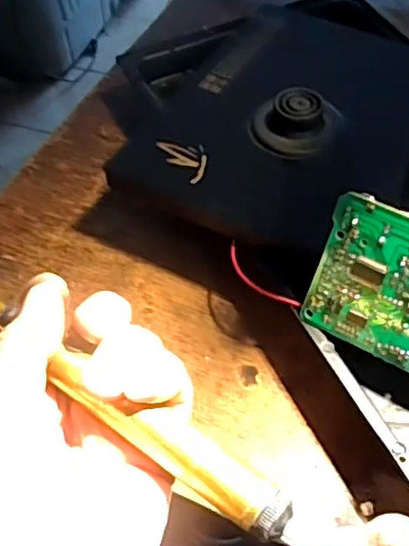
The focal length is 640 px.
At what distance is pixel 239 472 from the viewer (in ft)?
0.722

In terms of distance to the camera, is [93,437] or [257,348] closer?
[93,437]

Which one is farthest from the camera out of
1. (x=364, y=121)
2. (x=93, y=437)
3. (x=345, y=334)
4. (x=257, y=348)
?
(x=364, y=121)

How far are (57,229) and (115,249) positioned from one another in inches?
1.66

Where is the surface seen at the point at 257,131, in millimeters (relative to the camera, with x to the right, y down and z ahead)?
(32, -83, 386)

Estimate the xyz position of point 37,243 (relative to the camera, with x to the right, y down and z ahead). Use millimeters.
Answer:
(-104, -18, 404)

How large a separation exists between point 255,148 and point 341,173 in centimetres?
5.2

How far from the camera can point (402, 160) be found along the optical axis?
14.57 inches

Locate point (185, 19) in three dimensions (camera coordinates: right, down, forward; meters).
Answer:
(-0.015, -0.211, 0.552)

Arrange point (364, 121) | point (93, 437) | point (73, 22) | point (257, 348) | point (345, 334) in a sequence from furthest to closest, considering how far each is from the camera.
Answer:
1. point (73, 22)
2. point (364, 121)
3. point (257, 348)
4. point (345, 334)
5. point (93, 437)

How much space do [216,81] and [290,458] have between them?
0.796 feet

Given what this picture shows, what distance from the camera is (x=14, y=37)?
1733mm

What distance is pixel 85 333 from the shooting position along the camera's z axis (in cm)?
24.1

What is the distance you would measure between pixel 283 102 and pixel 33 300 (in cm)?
20.4

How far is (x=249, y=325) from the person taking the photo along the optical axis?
14.08 inches

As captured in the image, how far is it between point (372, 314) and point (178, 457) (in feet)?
0.421

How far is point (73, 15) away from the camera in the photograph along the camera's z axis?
6.056 ft

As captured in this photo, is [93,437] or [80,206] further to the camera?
[80,206]

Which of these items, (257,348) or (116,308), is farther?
(257,348)

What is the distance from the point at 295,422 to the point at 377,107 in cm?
19.9

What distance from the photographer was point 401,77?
0.409 metres

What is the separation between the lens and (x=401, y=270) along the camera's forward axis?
293 millimetres

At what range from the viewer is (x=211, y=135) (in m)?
0.387
